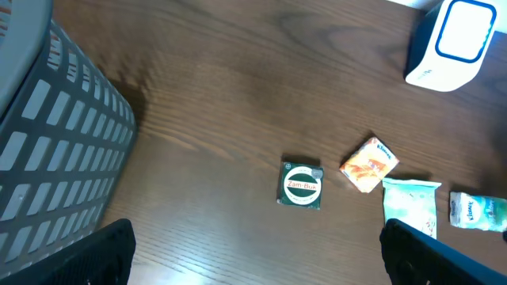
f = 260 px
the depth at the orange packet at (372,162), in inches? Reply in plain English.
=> The orange packet at (372,162) appears at a camera distance of 15.3 in.
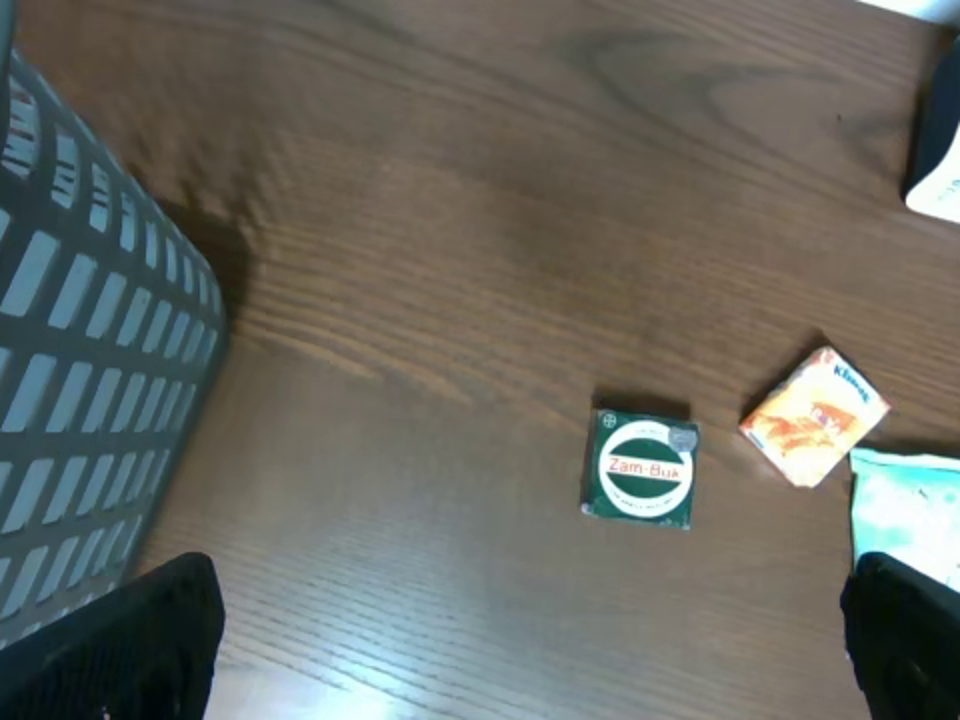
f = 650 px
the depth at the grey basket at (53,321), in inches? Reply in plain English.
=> The grey basket at (53,321) appears at a camera distance of 8.4 in.
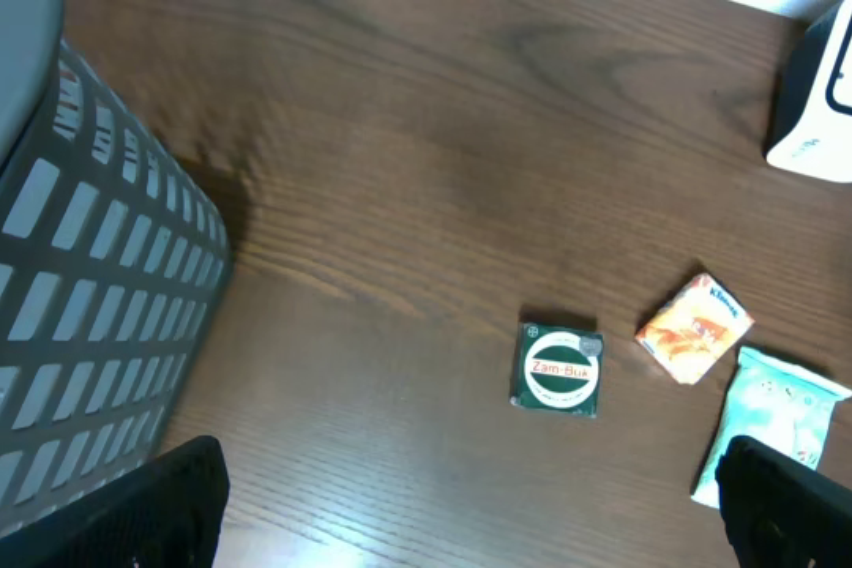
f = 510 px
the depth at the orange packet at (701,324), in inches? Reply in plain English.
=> The orange packet at (701,324) appears at a camera distance of 15.5 in.
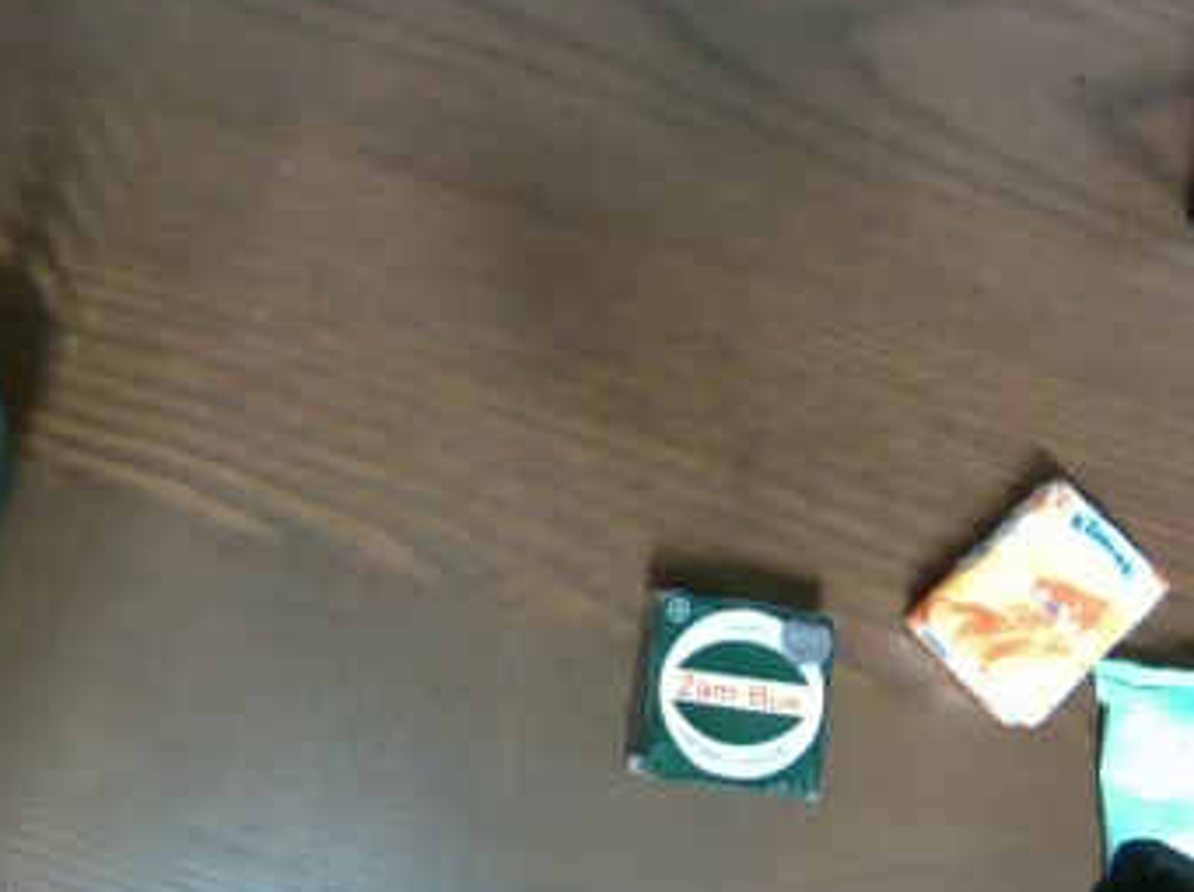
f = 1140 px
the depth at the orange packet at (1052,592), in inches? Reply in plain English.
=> The orange packet at (1052,592) appears at a camera distance of 15.3 in.
